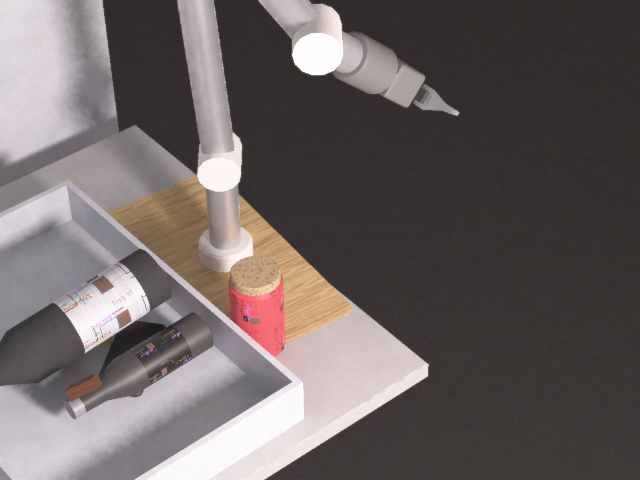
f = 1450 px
> Quick one: depth of the block at (83, 387)?
A. 2.02m B. 9.62m C. 0.92m D. 4.40m
A. 2.02m
> I'm wondering how far the block at (83, 387) is from the jar at (258, 301).
A. 0.48m B. 0.27m
B. 0.27m
> What's the depth to the bottle at (147, 363)?
A. 8.32m B. 4.15m C. 2.07m D. 16.66m
C. 2.07m
> What's the distance to the jar at (258, 301) from the camera position?
A. 2.08m B. 4.26m
A. 2.08m
> Which lies at the greater depth: point (369, 312) or point (38, 356)?
A. point (369, 312) B. point (38, 356)
A. point (369, 312)
> Tell me which of point (622, 384) and point (101, 351) sits nearer to the lens.
A. point (622, 384) B. point (101, 351)
B. point (101, 351)
> What's the z-distance of point (399, 91) from the camera?
A. 2.84m B. 2.02m
B. 2.02m
> what is distance of point (290, 395) to the camera
A. 1.30m B. 2.02m
B. 2.02m
